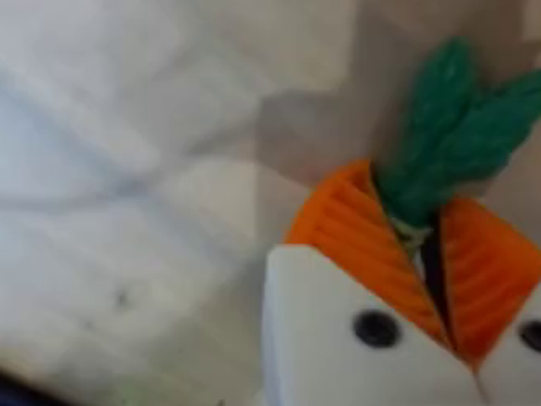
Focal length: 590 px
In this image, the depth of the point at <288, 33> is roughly 6.6 in.
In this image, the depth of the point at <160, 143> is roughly 7.5 in.
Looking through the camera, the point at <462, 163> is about 7.3 in away.
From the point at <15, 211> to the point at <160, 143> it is 2.5 in.
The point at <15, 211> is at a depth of 8.2 in.
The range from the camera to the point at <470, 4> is 6.4 in.
